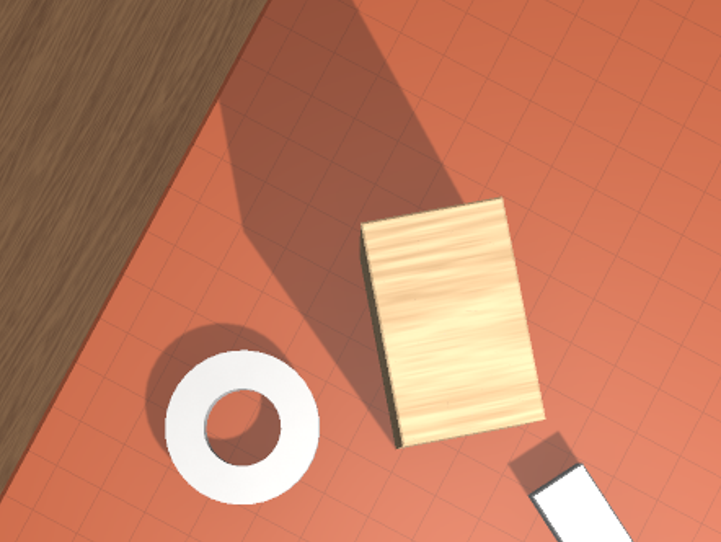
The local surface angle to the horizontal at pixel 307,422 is 0 deg.
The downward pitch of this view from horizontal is 85 deg.
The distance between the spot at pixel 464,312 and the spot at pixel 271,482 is 0.149m.
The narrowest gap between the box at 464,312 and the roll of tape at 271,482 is 0.029m.
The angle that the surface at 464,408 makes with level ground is 0 deg.
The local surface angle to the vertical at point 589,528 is 90 deg.
